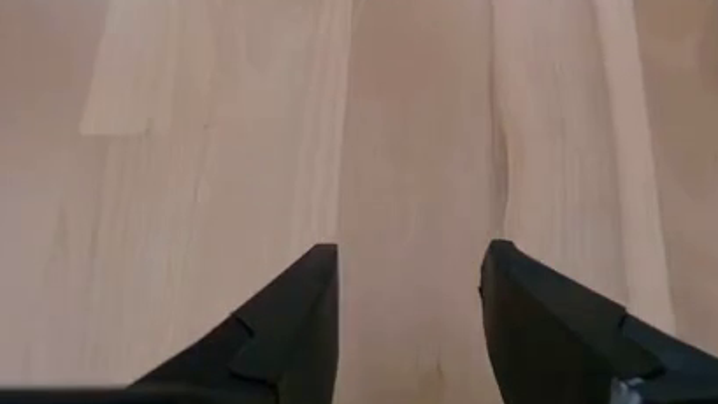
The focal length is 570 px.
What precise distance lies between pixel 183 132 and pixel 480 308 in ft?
0.37

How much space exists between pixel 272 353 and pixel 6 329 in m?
0.15

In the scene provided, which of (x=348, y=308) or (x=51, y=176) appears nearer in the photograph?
(x=348, y=308)

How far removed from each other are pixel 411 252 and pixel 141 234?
87mm

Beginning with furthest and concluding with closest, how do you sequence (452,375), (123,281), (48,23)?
(48,23), (123,281), (452,375)

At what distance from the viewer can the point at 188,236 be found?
0.18 metres

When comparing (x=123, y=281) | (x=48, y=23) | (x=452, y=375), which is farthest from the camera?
(x=48, y=23)

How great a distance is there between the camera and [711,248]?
15.9 centimetres

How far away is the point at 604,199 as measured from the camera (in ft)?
0.55

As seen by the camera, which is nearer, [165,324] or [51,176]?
[165,324]

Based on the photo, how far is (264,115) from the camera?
0.19 m

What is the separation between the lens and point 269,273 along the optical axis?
174 mm

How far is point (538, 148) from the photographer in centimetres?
17.5

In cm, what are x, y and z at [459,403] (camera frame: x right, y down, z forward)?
(2.7, 5.4, 15.5)

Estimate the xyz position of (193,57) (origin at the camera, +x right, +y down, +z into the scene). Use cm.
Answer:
(-6.0, -5.2, 20.3)

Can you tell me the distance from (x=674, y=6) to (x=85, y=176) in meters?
0.21

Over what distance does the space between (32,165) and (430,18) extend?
0.488 ft

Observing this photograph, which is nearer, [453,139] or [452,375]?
[452,375]

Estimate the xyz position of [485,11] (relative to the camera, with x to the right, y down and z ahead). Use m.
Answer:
(0.044, -0.066, 0.193)

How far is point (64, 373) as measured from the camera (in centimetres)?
17.3

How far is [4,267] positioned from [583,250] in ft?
0.60

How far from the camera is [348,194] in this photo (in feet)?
0.59

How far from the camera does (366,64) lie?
192 millimetres
